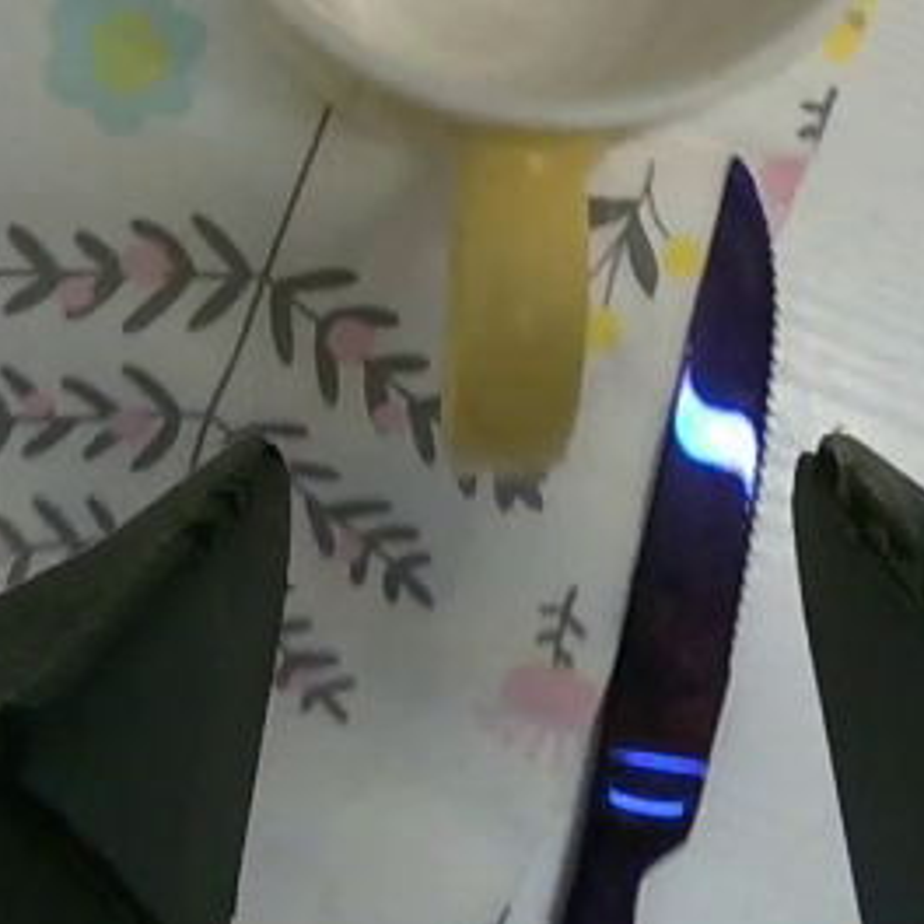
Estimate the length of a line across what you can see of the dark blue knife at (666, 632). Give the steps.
Actual size ≈ 1.9 cm
Edge pixels: (624, 623), (730, 647)
Size in pixels = √((730 − 624)² + (647 − 623)²) = 109 px
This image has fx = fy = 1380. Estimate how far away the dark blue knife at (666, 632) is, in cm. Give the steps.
Distance from the camera = focal length × actual size / size in pixels = 1380 × 1.9 / 109 = 24.1 cm
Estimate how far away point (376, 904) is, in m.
0.23
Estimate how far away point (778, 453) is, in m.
0.24
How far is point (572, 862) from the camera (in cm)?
23.1
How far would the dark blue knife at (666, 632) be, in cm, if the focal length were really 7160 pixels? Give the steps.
Distance from the camera = focal length × actual size / size in pixels = 7160 × 1.9 / 109 = 124.8 cm
